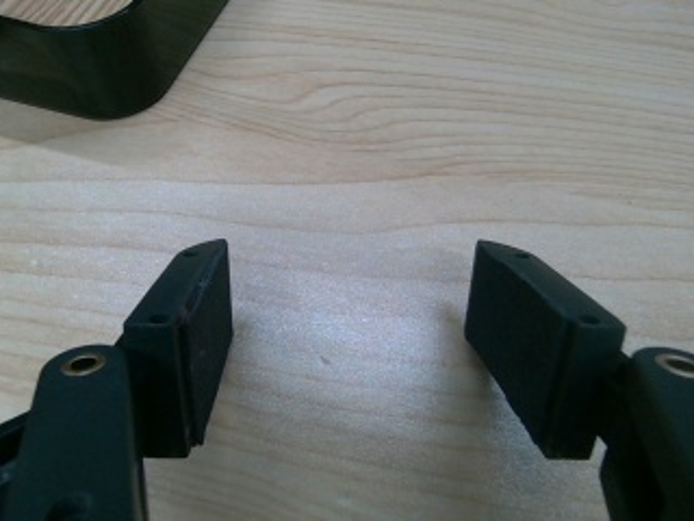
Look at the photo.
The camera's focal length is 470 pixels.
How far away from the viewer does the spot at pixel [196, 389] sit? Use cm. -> ~6.9cm
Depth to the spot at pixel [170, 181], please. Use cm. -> ~12.6cm
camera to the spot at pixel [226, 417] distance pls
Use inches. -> ~3.8in
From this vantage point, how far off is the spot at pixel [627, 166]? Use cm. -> ~13.9cm
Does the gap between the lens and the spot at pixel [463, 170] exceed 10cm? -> yes
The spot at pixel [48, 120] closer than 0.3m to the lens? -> yes
